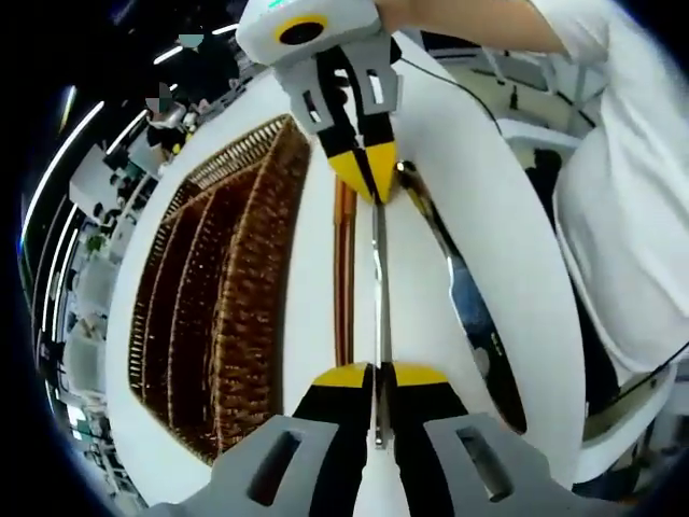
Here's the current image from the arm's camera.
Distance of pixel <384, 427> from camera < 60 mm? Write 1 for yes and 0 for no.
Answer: 0
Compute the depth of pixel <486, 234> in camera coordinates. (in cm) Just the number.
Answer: 13.9
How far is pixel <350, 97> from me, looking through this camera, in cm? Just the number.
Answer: 29.0
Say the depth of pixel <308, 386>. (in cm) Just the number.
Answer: 13.1
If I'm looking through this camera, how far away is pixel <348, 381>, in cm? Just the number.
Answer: 8.9
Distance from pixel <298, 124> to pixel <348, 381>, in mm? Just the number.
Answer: 350
